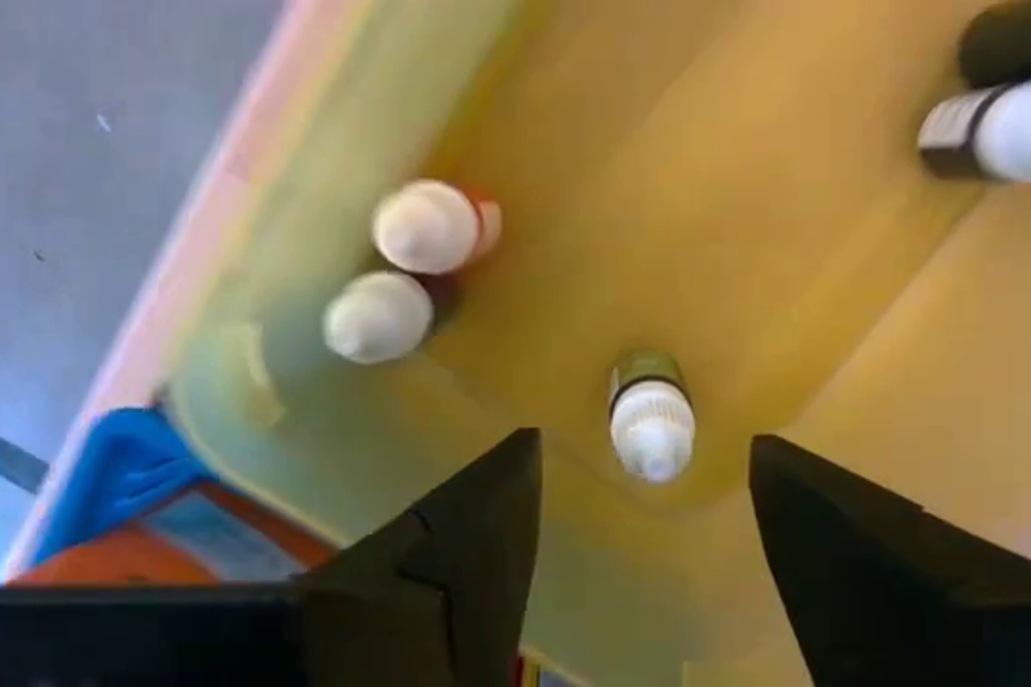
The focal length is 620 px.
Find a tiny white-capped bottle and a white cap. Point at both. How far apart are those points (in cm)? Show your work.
Tiny white-capped bottle: pixel (436, 220), depth: about 11.2 cm
White cap: pixel (380, 313), depth: about 11.3 cm
Difference across the image: about 2.0 cm
Depth difference = 11.3 - 11.2 = 0.1 cm
Straight-line distance = sqrt(difference across the image^2 + depth difference^2) = sqrt(2.0^2 + 0.1^2) = 2.0 cm
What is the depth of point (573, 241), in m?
0.151
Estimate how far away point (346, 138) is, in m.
0.102
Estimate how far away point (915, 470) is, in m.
0.167
